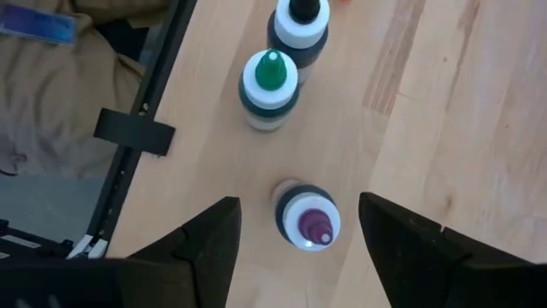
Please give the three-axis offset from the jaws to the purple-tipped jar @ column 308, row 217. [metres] right 0.005m, down 0.014m, forward 0.010m
